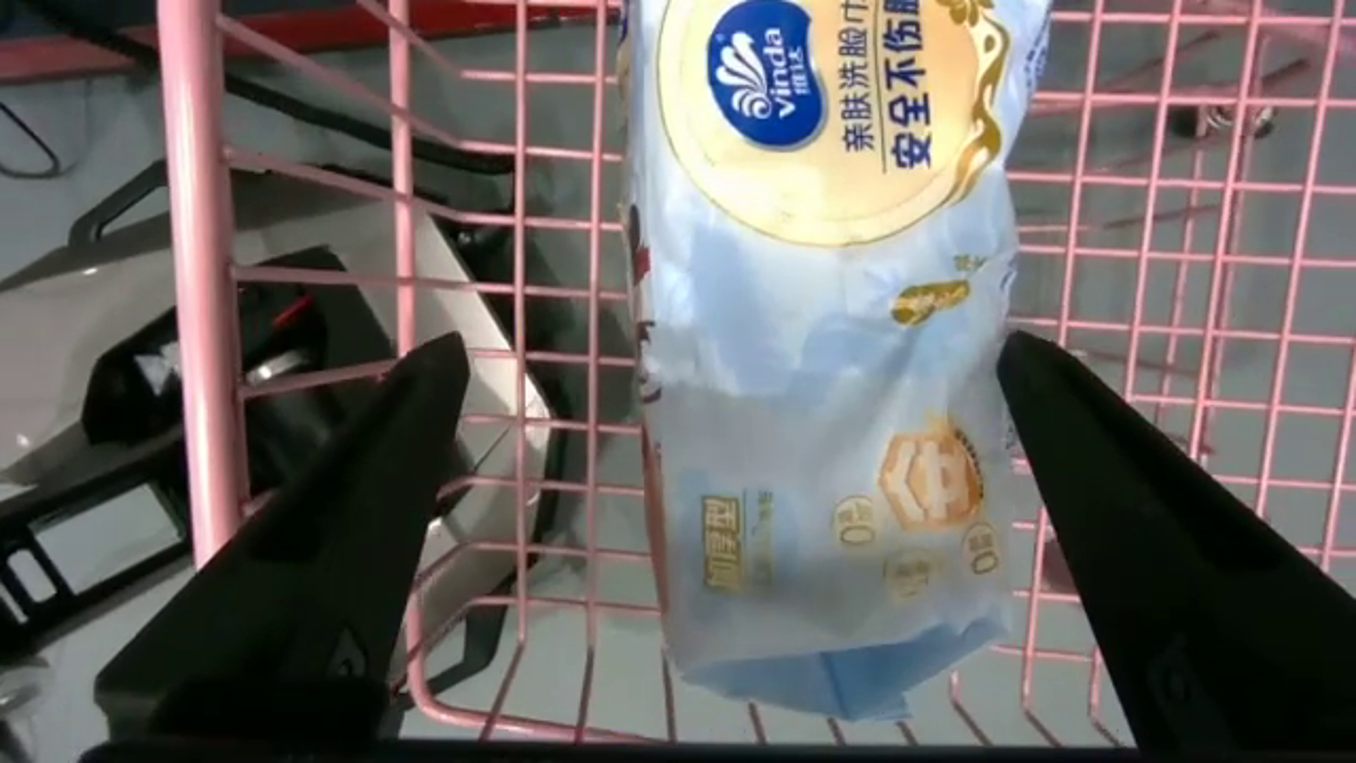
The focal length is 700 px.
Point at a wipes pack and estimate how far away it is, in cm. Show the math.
Pixel: (825, 382)
Endpoints: (638, 360), (996, 360)
Apparent span = 996 − 638 = 358 px
Actual span ≈ 7.1 cm
Depth = focal length × actual span ÷ apparent span = 700 × 7.1 ÷ 358 = 13.9 cm
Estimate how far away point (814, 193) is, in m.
0.13
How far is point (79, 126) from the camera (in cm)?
90.4
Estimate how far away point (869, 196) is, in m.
0.13
